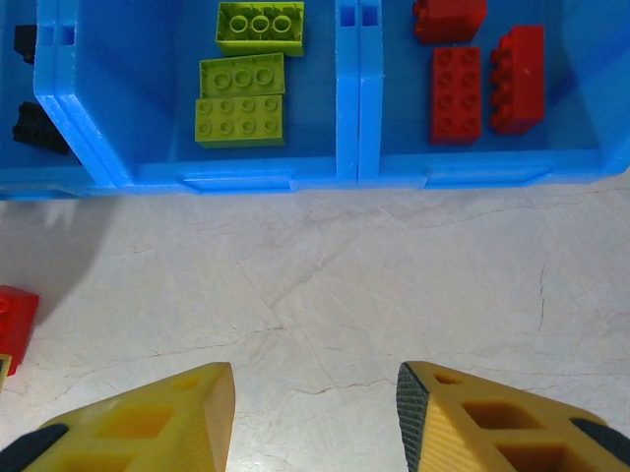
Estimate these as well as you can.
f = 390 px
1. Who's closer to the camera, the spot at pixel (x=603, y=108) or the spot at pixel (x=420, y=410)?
The spot at pixel (x=420, y=410)
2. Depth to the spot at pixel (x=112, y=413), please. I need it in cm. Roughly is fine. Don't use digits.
Seven centimetres
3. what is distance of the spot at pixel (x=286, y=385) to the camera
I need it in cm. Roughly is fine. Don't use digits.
Twenty-eight centimetres
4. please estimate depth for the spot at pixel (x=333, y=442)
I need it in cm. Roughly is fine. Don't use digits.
Twenty-seven centimetres
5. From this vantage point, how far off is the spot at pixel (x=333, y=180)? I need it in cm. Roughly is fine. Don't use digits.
Twenty-three centimetres
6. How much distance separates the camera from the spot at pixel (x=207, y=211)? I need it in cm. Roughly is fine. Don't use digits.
Thirty centimetres
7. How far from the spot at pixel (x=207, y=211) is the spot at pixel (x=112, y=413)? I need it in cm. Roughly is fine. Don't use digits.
Twenty-four centimetres
